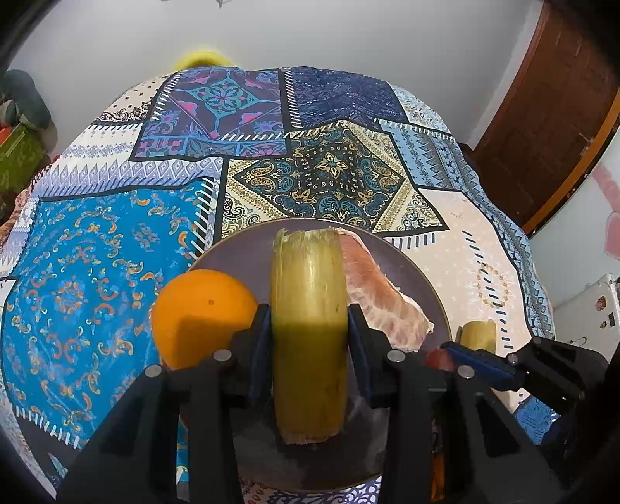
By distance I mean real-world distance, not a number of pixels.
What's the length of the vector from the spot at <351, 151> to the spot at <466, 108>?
180.0 centimetres
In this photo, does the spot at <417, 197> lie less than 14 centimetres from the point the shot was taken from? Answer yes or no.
No
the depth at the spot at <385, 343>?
8.4 centimetres
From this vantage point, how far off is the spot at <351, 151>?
26.1 centimetres
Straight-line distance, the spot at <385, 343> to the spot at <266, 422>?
8.7 centimetres
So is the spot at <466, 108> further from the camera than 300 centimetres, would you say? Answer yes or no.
No
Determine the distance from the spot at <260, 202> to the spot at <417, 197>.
18.1 centimetres
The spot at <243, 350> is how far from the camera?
8.1 centimetres
